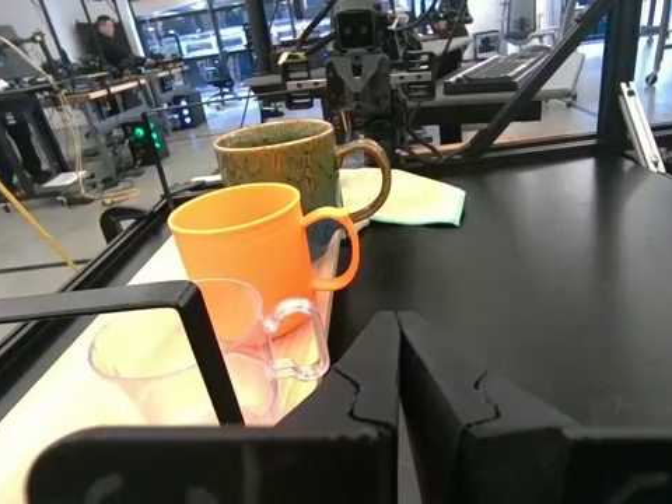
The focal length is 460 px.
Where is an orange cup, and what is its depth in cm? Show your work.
Location: (235, 256)
Edges: (185, 269), (350, 219)
Size in the image = √((350 − 185)² + (269 − 219)²) = 172 px
Actual size ≈ 10.8 cm
Depth = focal length × actual size / size in the image = 460 × 10.8 / 172 = 28.9 cm
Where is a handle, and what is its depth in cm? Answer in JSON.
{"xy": [345, 151], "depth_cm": 37.7}
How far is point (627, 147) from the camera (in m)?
0.67
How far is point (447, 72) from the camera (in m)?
1.23
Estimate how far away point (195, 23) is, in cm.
450.3
